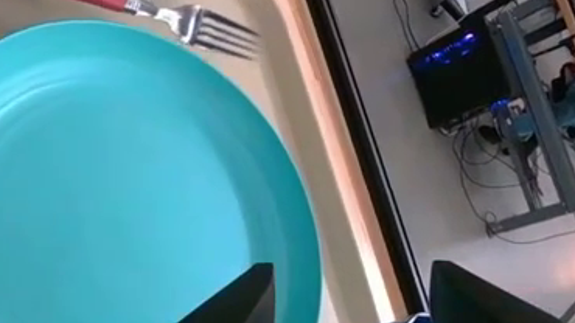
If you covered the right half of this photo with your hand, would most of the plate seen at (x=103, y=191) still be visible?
yes
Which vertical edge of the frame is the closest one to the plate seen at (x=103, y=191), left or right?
left
